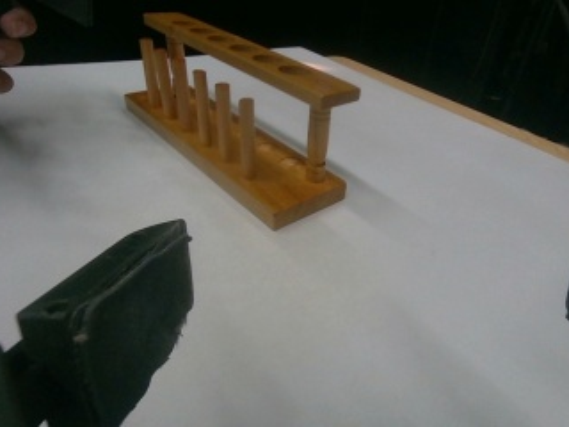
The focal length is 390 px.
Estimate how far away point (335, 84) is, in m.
0.25
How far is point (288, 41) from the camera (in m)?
1.46
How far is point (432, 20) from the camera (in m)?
1.43
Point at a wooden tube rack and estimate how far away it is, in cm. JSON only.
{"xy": [280, 182], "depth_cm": 27.7}
